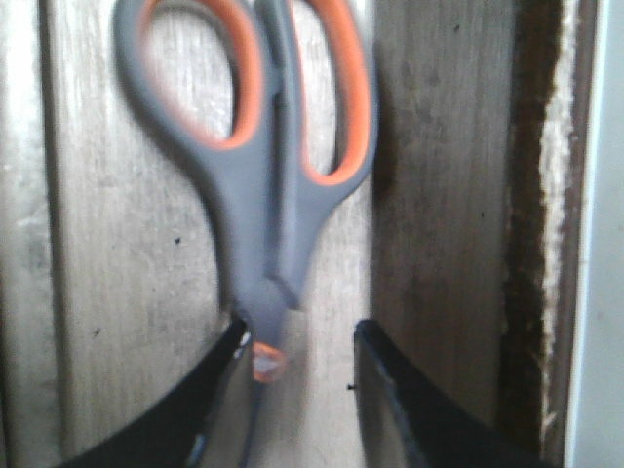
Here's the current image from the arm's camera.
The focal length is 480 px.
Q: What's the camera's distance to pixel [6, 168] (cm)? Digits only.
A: 12.1
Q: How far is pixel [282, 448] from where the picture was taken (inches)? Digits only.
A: 6.9
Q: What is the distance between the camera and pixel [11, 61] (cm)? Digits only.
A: 11.9
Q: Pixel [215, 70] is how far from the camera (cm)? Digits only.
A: 14.7
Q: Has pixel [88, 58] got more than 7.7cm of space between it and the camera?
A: yes
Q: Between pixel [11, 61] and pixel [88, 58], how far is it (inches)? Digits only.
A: 0.7
